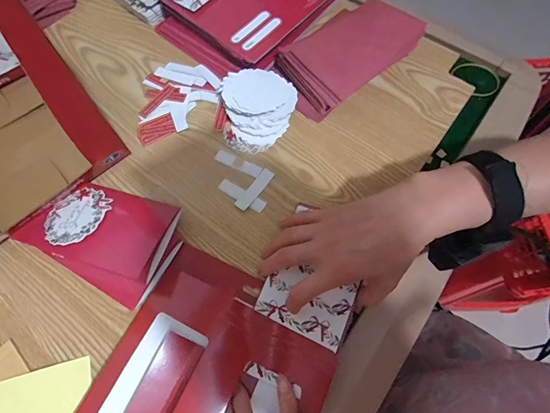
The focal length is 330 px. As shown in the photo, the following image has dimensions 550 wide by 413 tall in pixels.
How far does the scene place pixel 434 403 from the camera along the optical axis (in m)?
0.339

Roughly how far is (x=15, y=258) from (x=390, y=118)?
1.511ft

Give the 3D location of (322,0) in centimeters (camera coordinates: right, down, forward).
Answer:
(6.1, -26.4, 41.5)

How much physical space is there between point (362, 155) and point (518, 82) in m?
0.250

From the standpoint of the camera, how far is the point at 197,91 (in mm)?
419

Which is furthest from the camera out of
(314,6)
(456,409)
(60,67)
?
(314,6)

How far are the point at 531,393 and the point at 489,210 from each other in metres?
0.166

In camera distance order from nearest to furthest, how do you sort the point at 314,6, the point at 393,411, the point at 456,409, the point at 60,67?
the point at 60,67 → the point at 456,409 → the point at 393,411 → the point at 314,6

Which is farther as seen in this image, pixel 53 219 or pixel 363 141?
pixel 363 141

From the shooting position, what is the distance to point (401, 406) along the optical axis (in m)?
0.360

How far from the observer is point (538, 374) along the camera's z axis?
0.299 m

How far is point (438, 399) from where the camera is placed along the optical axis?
0.340 m

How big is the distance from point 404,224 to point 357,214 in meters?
0.040

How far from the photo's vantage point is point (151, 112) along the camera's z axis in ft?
1.353

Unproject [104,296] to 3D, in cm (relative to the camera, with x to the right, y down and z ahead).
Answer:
(-17.5, 9.2, 33.2)

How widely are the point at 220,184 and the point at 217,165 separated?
0.025 metres

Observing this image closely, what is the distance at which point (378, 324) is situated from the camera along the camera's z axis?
13.15 inches

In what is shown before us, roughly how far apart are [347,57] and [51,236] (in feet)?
1.279

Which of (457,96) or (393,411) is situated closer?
(393,411)

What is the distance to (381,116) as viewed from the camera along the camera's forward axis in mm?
415

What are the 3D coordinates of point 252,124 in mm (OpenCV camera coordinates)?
(-27, -100, 390)

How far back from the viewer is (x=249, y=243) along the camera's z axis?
1.167ft

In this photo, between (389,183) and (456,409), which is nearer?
(456,409)
